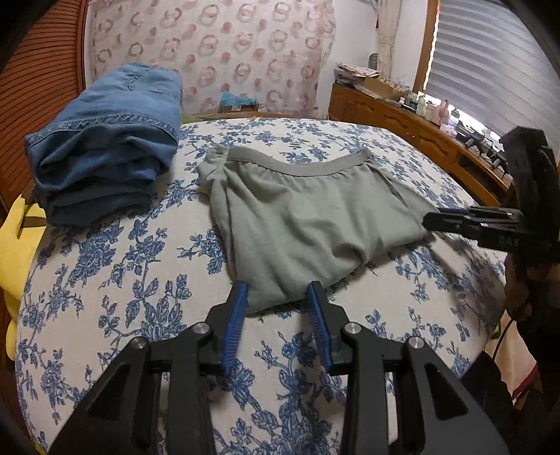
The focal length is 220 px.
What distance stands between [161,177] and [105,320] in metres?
0.163

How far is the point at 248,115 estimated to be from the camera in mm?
1247

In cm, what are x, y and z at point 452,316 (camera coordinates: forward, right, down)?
(12.8, 14.8, 7.2)

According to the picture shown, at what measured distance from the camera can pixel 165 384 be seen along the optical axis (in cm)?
7.9

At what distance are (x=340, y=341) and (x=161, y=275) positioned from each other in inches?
4.74

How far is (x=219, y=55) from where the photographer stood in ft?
4.436

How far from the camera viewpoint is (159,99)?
0.184 metres

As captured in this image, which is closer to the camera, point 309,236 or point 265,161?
point 309,236

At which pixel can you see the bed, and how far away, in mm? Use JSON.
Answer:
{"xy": [139, 273], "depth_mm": 128}

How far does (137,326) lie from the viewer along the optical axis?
0.103 m

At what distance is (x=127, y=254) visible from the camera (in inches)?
5.38

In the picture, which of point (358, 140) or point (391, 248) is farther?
point (358, 140)

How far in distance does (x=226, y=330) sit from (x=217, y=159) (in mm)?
170

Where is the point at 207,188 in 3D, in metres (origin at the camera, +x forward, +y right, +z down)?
(0.185, -0.064, -0.040)

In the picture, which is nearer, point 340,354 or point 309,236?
point 340,354

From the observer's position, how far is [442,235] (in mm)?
200

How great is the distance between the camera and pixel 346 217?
6.31 inches

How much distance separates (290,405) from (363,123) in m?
2.026
